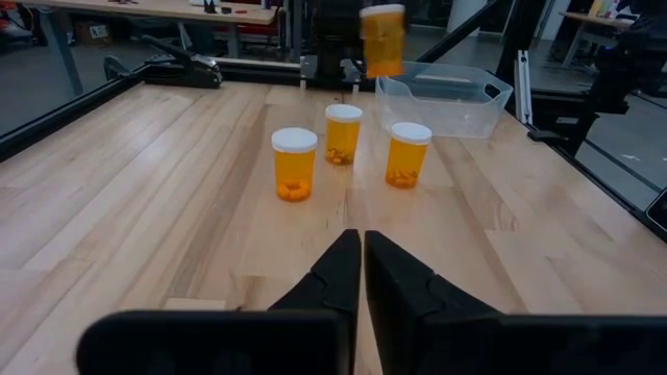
Operator: Depth to the point at [225, 42], please. (in inches)
Robot: 134.9 in.
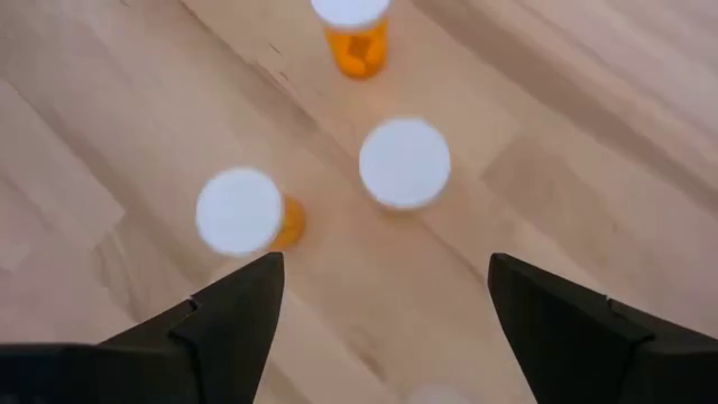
Operator: Depth to the point at [352, 199], please. (in inches)
Robot: 9.7 in.
